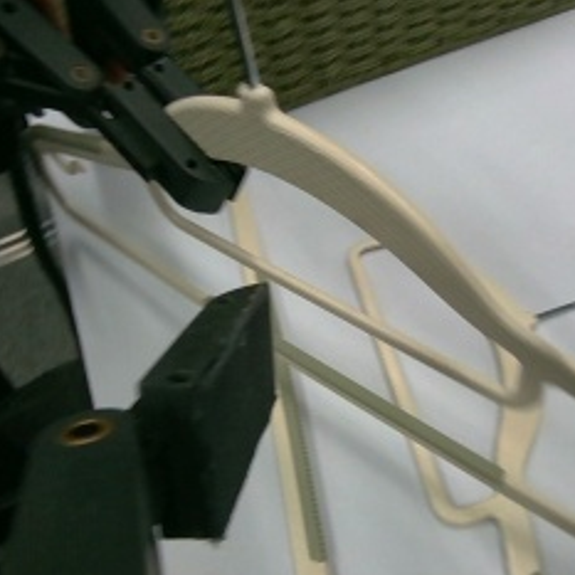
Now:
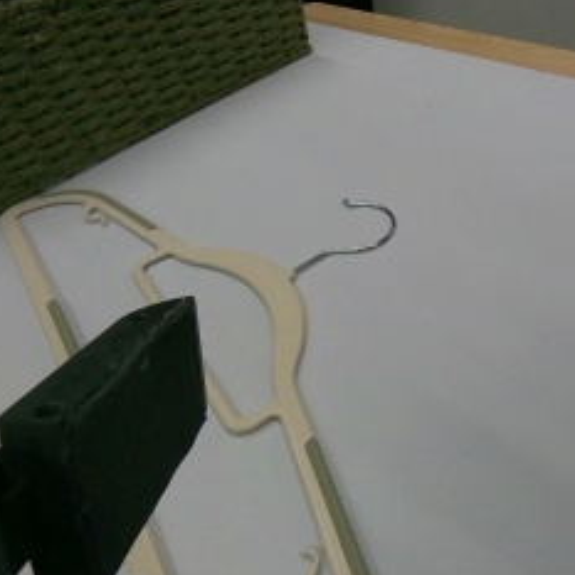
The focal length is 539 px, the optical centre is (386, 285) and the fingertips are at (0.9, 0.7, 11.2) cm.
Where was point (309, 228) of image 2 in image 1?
[560, 258]
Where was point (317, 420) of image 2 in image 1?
[544, 547]
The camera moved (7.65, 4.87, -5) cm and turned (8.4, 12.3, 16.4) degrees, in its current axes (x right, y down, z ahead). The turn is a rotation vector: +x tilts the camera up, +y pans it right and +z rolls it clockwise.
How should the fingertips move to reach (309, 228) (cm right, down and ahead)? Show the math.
Match in image 1: (560, 258)
Lens distortion: small
Corrected for the turn = (560, 258) rotated by (-8.4, -12.3, -16.4) degrees = (437, 306)
Disparity in x = 437 - 309 = 128 px
Pixels from centre = 437 - 386 = 51 px
Depth = (focal length × move right - pixels from centre × move ahead) / disparity = (539 × 7.65 - 51 × (-5)) / 128 = (4123.35 - (-255)) / 128 = 4378.35 / 128 = 34.2 cm
Right of the camera = (x - centre x) × depth / focal length = (309 - 386) × 34.2 / 539 = -4.9 cm
Down from the camera = (y - centre y) × depth / focal length = (228 - 285) × 34.2 / 539 = -3.6 cm
From the fingertips = (right, down, depth) - fingertips = (-4.9, -3.6, 34.2) - (0.9, 0.7, 11.2) = (-5.8, -4.3, 23.0) cm
If I closed now, would that point be between the fingertips? no
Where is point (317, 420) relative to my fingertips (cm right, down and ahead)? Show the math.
Match in image 1: (544, 547)
Lens distortion: small
Corrected for the turn = (544, 547) rotated by (-8.4, -12.3, -16.4) degrees = (512, 592)
Disparity in x = 512 - 317 = 195 px
Pixels from centre = 512 - 386 = 126 px
Depth = (focal length × move right - pixels from centre × move ahead) / disparity = (539 × 7.65 - 126 × (-5)) / 195 = (4123.35 - (-630)) / 195 = 4753.35 / 195 = 24.4 cm
Right of the camera = (x - centre x) × depth / focal length = (317 - 386) × 24.4 / 539 = -3.1 cm
Down from the camera = (y - centre y) × depth / focal length = (420 - 285) × 24.4 / 539 = 6.1 cm
From the fingertips = (right, down, depth) - fingertips = (-3.1, 6.1, 24.4) - (0.9, 0.7, 11.2) = (-4.0, 5.4, 13.2) cm
If I closed now, would that point be between the fingertips? no
